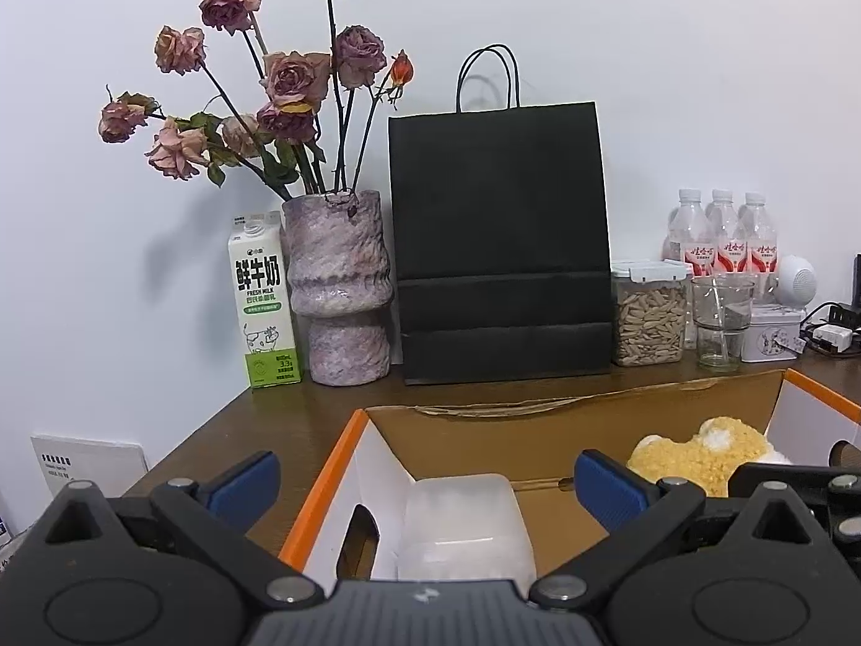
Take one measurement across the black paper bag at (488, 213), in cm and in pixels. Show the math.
Actual size ≈ 25.0 cm
Edges: (393, 220), (605, 205)
Apparent size = √((605 − 393)² + (220 − 205)²) = 213 px
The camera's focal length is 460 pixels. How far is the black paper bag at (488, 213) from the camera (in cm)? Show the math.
Distance = focal length × actual size ÷ apparent size = 460 × 25.0 ÷ 213 = 54.0 cm
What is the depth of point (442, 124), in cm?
51.0
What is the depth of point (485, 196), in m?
0.52
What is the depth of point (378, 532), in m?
0.24
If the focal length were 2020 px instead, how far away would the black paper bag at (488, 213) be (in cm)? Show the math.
Distance = focal length × actual size ÷ apparent size = 2020 × 25.0 ÷ 213 = 237.1 cm
